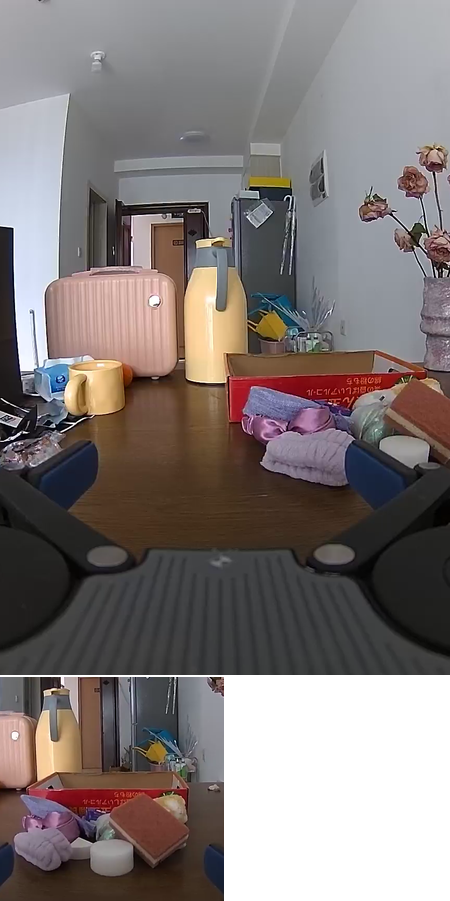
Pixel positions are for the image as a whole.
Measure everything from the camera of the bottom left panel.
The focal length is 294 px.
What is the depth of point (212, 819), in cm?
58.7
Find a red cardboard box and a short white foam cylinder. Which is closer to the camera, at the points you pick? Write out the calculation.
Red cardboard box: pixel (105, 793), depth ≈ 58.5 cm
Short white foam cylinder: pixel (111, 857), depth ≈ 37.2 cm
Compare the depths: 37.2 < 58.5
Answer: short white foam cylinder
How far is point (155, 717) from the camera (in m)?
3.399
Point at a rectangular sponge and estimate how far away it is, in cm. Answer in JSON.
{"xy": [148, 828], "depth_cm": 40.1}
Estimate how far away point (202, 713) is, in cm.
224.8
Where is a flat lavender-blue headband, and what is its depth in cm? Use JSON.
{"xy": [40, 804], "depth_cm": 49.0}
